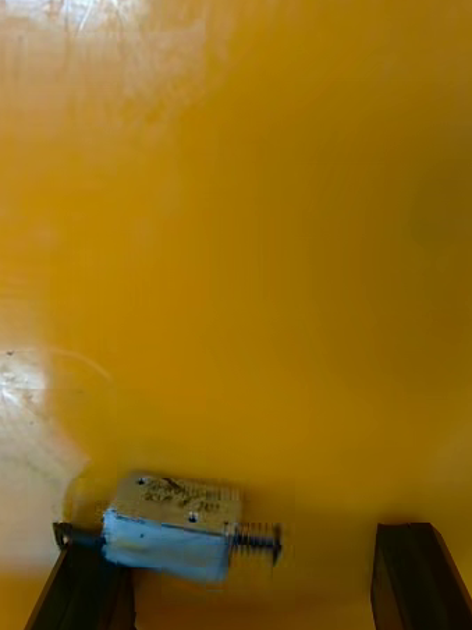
<question>distance from camera to pixel <359, 251>?</question>
<answer>Its depth is about 7.7 centimeters.</answer>
<question>Q: distance between pixel <105, 176> and pixel <359, 251>?</question>
<answer>About 3.7 centimeters, straight-line.</answer>
<question>Can you tell how far pixel <288, 484> is from the camera?</question>
<answer>Estimated at 9.4 centimeters.</answer>
<question>5 centimeters — is pixel <194, 126> closer than that to the camera? (yes/no)</question>
<answer>no</answer>
